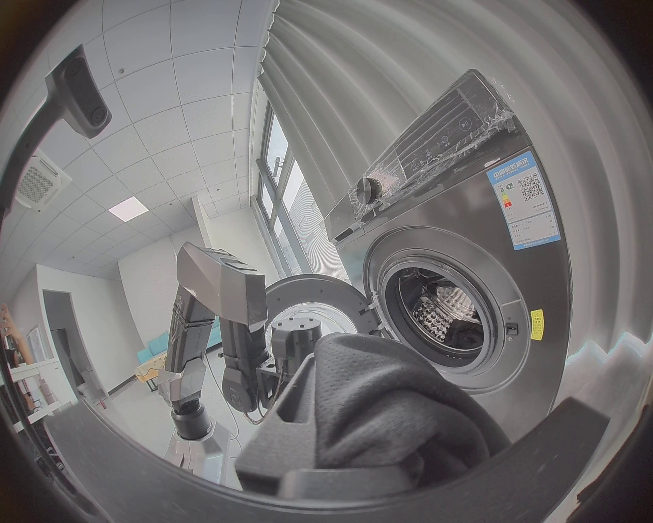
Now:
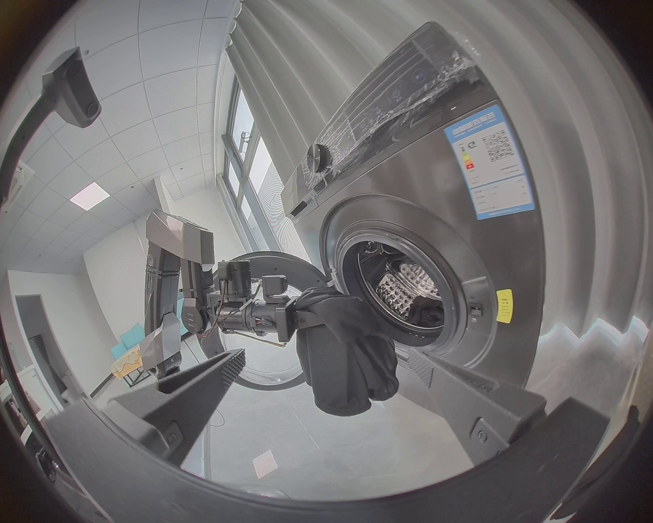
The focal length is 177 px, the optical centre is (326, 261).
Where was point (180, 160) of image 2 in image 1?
[217, 182]
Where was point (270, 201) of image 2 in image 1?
[300, 221]
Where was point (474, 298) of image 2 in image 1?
[511, 319]
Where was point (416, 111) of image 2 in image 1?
[463, 156]
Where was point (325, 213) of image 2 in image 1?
[371, 240]
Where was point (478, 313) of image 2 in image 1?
[514, 332]
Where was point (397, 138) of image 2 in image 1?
[445, 179]
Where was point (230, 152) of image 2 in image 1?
[264, 176]
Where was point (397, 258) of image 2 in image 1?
[433, 282]
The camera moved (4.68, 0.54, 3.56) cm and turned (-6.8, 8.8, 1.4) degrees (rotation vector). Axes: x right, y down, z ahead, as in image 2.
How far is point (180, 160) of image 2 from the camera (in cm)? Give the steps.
Same point in image 1: (217, 182)
Lens distortion: too large to triangulate
Estimated depth: about 224.8 cm
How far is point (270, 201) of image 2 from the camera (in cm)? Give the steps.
Same point in image 1: (300, 221)
Lens distortion: small
Without the rotation = (300, 221) rotated by (6.8, -8.8, -1.4) degrees = (269, 197)
Shift in y = 197 - 201 = -4 px, too small to triangulate
Estimated depth: about 235.9 cm
